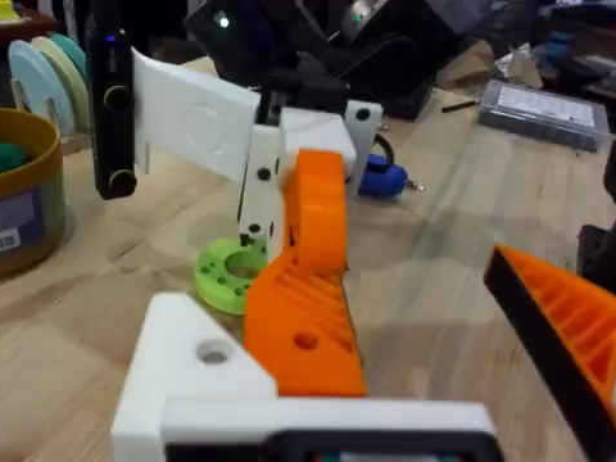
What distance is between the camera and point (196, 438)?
0.106 m

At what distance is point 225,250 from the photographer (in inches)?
16.31

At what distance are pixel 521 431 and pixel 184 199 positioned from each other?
376mm

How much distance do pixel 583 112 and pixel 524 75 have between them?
25.2cm

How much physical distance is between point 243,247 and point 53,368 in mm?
181

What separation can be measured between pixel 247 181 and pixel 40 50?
40.3 centimetres

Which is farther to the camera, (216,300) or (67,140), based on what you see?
(67,140)

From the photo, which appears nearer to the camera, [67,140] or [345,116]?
[345,116]

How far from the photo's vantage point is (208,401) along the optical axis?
0.110 m

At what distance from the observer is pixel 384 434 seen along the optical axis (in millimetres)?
109

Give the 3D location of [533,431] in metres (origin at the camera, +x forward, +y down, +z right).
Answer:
(0.337, 0.140, 0.157)

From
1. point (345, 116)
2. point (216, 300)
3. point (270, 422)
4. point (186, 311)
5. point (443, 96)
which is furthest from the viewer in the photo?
point (443, 96)

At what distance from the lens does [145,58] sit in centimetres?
29.2

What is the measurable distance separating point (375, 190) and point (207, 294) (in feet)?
0.834

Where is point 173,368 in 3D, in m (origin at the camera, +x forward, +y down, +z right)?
(0.127, 0.038, -0.037)

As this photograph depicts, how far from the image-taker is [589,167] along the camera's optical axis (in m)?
0.731

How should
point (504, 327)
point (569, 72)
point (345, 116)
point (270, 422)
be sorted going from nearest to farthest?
point (270, 422), point (345, 116), point (504, 327), point (569, 72)

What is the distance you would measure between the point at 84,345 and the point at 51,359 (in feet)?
0.075

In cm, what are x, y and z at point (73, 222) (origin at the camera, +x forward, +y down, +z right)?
(44.6, -0.8, -23.1)

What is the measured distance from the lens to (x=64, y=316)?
351mm

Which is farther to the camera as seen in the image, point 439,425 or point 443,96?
point 443,96

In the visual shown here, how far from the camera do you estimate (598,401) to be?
0.126m

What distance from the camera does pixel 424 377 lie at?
0.359 metres
